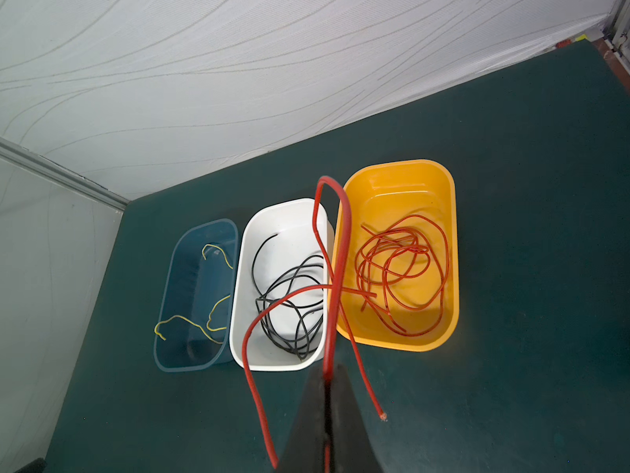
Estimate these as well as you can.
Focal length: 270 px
Q: Distance of the orange tub at (394, 168) from the lens? No need to be exact.
A: 40 cm.
Q: Need depth of point (296, 121) from the camera. No need to be exact.
A: 58 cm.
Q: how much further back is point (284, 67) compared to point (359, 442)
No need to be exact.
A: 41 cm.
Q: Point (496, 257) and point (150, 282): which is further from the camera?
A: Point (150, 282).
Q: Let me know the depth of point (399, 373). No need to be exact.
A: 35 cm.
Q: What's the depth to point (417, 369)? No need to be exact.
A: 35 cm.
Q: Quick check: how far is point (359, 442) from point (417, 369)? No need to be exact.
A: 33 cm.
